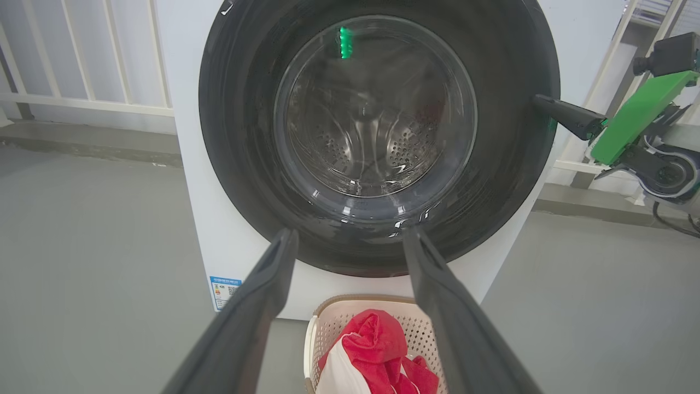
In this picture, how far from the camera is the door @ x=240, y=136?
Around 384mm
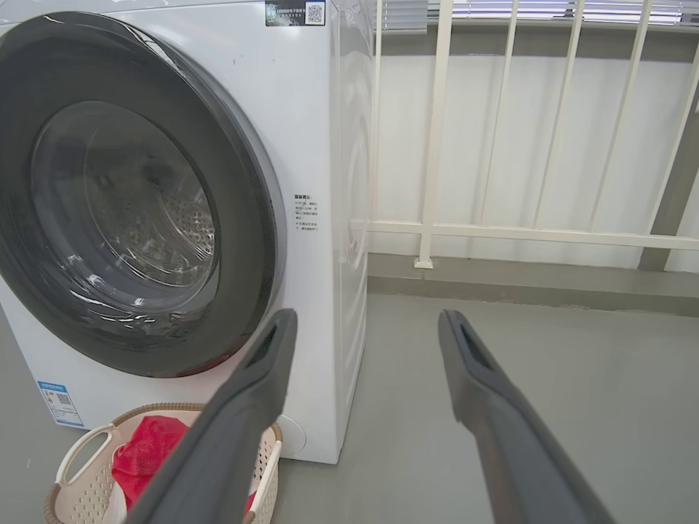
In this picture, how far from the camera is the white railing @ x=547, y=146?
Around 1298mm
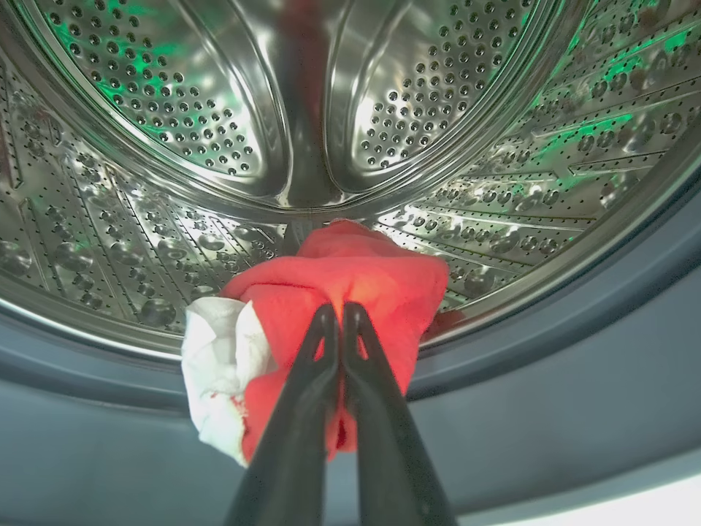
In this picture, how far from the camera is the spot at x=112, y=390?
Around 171mm
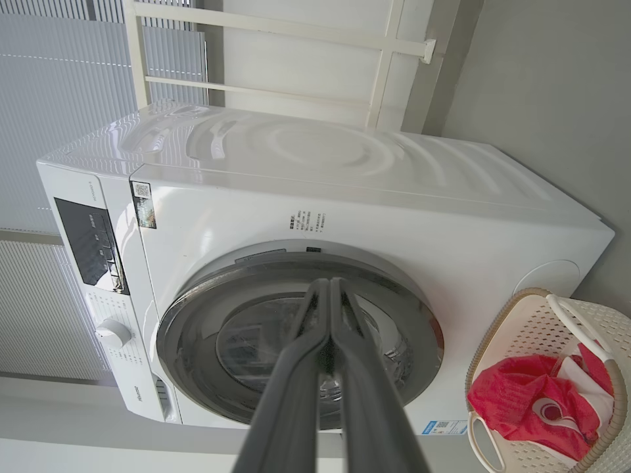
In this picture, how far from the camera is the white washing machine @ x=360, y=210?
Around 437mm
